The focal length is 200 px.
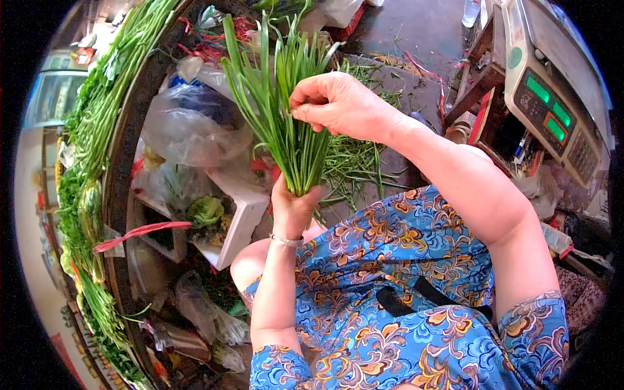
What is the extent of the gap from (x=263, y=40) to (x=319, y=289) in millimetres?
449

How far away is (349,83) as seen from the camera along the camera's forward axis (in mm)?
181

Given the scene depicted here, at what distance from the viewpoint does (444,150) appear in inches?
6.73

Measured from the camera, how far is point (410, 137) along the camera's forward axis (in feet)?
0.577

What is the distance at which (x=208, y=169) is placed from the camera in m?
0.708

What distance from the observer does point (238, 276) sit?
14.40 inches

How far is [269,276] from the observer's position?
313 mm

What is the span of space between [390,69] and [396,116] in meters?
0.648

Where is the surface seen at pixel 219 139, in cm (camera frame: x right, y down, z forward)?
(-35.6, -20.2, 62.9)

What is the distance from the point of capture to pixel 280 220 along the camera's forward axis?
30.5 centimetres

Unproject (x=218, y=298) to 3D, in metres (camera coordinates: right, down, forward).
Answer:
(-0.594, 0.607, 0.954)

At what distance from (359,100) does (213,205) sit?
29.08 inches

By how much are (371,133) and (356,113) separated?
0.082 feet

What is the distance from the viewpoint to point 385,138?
0.185 metres

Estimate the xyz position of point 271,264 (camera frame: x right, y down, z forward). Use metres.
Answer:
(-0.080, 0.114, 0.312)

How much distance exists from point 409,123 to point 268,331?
37.9cm

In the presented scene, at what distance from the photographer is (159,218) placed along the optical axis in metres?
1.196

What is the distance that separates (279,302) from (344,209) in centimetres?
51.0
